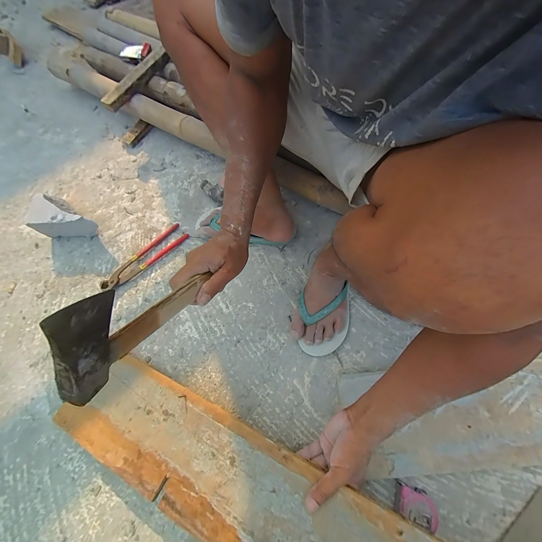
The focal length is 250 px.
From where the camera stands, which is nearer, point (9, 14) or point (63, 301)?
point (63, 301)

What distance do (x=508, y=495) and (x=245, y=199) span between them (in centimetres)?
70.5

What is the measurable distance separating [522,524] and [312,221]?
691 millimetres

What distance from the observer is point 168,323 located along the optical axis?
582 millimetres

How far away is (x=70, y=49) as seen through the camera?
94.2cm

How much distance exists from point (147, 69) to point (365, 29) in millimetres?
827

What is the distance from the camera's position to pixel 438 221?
0.463 ft

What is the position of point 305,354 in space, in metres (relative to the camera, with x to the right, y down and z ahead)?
(0.077, 0.185, 0.549)

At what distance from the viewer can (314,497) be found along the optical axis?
354 mm

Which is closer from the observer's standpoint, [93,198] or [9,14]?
[93,198]

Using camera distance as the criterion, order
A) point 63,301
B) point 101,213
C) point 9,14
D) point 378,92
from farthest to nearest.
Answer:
point 9,14, point 101,213, point 63,301, point 378,92

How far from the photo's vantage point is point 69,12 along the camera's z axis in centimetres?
102.7

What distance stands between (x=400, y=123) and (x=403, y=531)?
48.6 centimetres

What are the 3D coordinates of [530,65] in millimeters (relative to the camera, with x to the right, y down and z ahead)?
(131, -103, 124)

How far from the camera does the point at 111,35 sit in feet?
2.762

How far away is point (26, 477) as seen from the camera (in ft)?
1.559

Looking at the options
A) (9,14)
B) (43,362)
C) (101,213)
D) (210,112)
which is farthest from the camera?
(9,14)

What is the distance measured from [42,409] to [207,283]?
50.7 cm

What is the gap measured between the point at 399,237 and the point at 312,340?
0.406 meters

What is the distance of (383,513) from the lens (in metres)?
0.342

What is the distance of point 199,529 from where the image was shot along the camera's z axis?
366 millimetres

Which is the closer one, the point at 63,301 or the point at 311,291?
the point at 311,291

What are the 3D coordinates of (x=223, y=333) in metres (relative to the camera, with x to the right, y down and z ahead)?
(-0.111, 0.144, 0.572)
